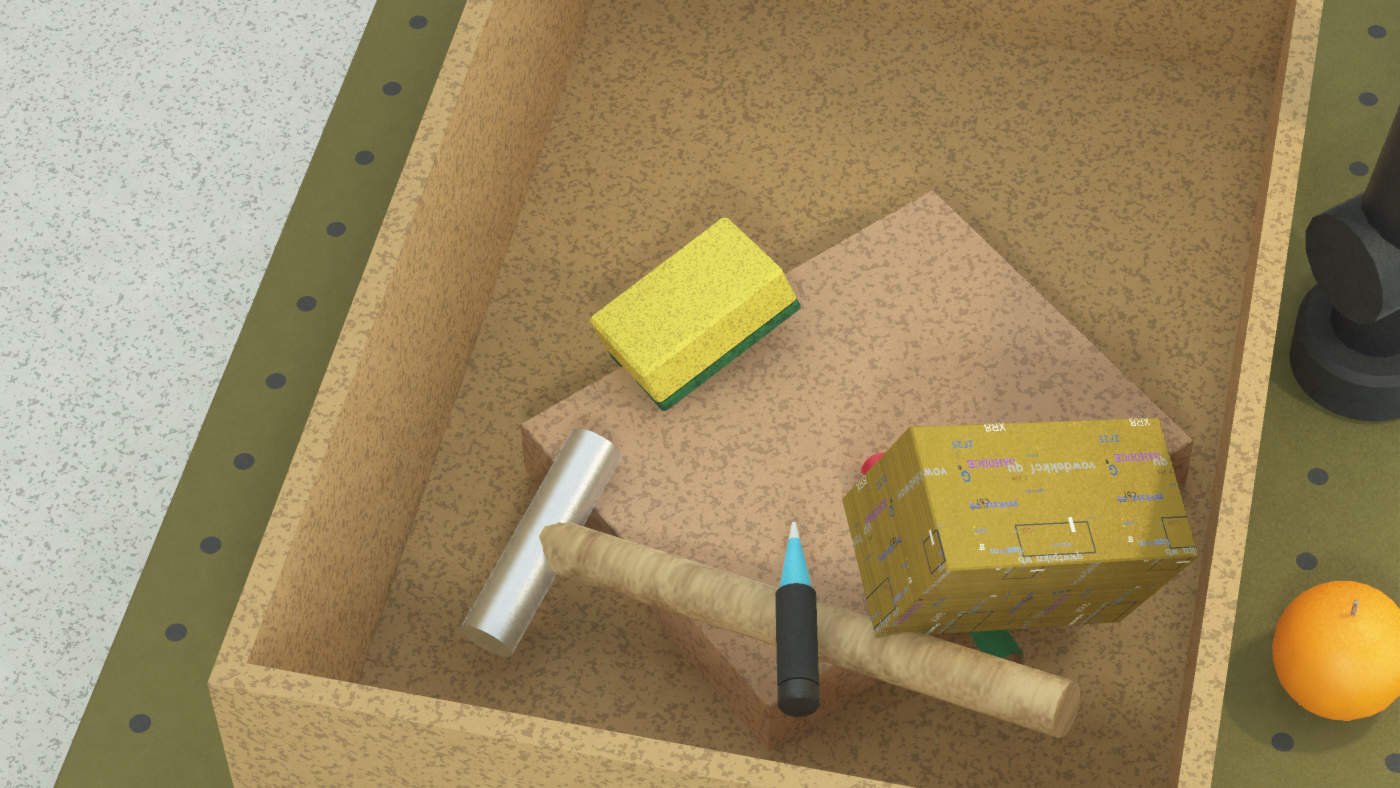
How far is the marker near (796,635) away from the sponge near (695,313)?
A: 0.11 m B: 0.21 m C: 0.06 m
B
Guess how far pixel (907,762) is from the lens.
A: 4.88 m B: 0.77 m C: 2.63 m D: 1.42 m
D
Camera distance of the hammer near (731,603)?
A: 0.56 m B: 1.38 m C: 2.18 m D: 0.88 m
B
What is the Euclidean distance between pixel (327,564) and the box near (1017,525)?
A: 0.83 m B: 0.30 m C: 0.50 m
B
